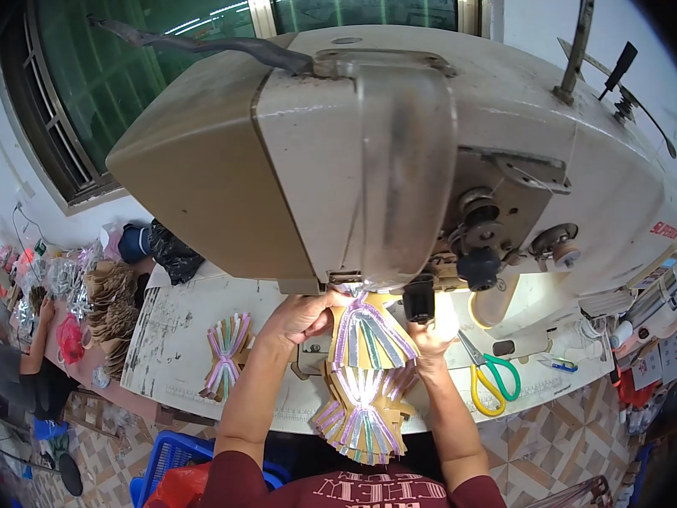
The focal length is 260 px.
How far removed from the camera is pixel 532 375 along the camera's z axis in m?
0.350

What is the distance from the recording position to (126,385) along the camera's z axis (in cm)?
38.3

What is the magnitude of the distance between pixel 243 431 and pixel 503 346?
0.467 metres

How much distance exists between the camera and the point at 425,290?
157 mm

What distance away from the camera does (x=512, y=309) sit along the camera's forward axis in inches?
13.17

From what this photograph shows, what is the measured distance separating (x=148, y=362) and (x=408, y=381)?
1.764ft

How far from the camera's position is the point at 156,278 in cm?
55.5

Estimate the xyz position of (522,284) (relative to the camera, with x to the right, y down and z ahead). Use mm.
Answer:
(273, 43, 310)

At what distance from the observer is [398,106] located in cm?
6.3

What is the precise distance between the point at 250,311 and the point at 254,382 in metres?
0.218

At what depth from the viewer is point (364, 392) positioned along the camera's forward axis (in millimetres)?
356

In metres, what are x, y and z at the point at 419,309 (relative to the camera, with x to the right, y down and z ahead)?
(0.051, 0.034, 0.155)

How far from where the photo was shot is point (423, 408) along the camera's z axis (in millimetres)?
360

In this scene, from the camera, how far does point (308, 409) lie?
37.5 centimetres

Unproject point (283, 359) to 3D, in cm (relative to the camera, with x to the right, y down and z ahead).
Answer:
(-6.9, 13.4, 30.5)
